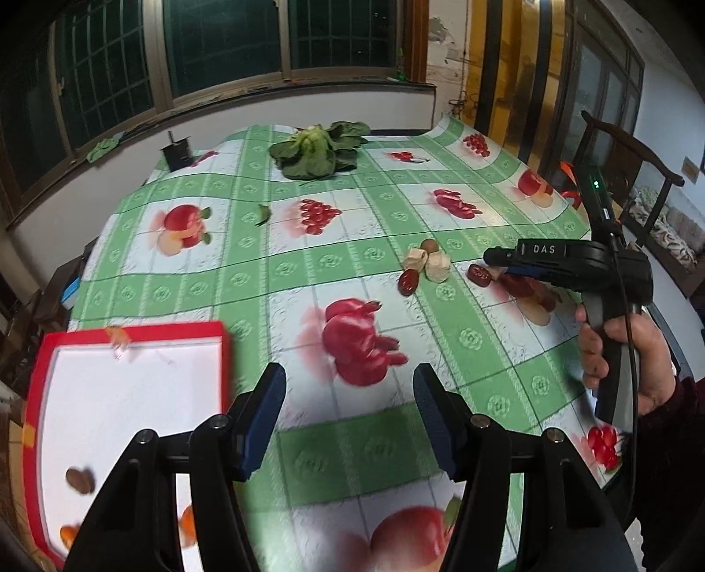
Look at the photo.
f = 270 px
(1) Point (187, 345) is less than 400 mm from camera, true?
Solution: yep
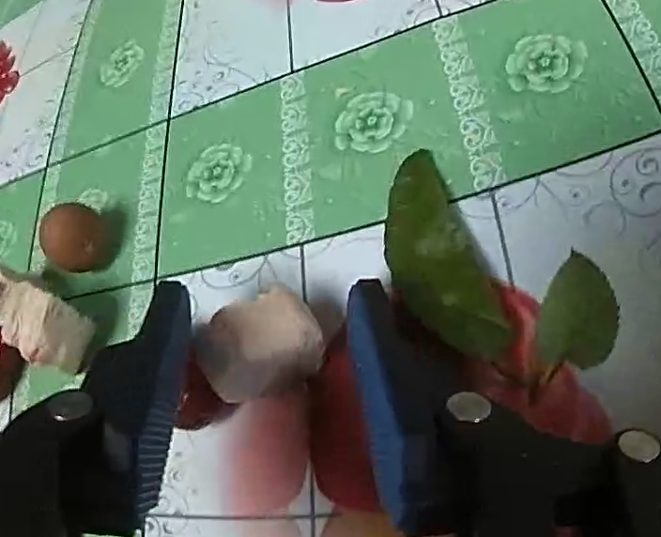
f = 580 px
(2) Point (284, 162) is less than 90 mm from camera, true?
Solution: nope
